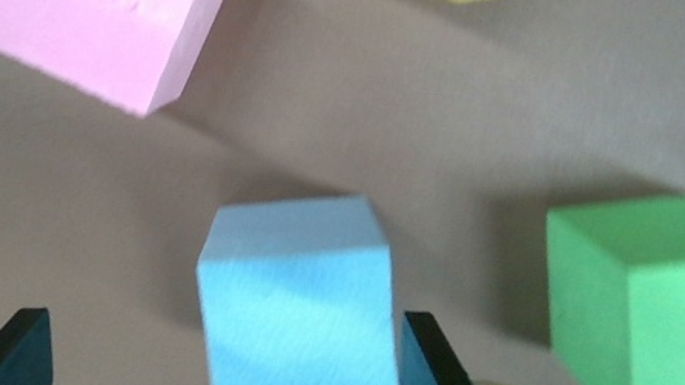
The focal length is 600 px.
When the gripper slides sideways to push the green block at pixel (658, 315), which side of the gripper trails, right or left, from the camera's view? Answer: Left
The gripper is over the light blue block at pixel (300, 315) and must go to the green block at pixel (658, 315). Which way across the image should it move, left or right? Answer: Right
